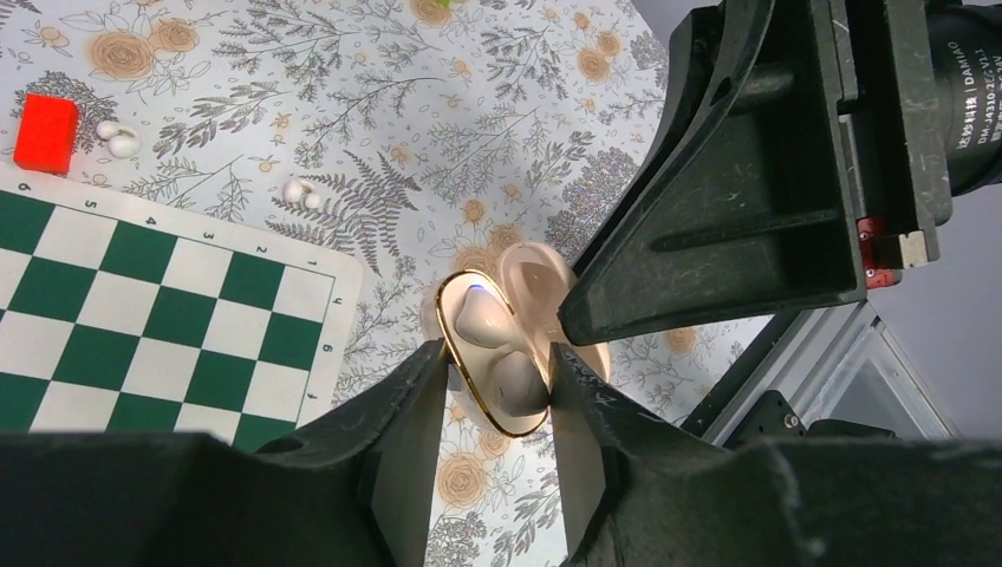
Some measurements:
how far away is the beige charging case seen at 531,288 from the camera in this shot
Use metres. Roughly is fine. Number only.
0.15

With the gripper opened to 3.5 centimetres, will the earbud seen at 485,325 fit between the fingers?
yes

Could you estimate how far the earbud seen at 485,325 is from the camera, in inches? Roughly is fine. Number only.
5

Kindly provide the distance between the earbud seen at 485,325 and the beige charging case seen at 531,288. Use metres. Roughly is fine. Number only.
0.02

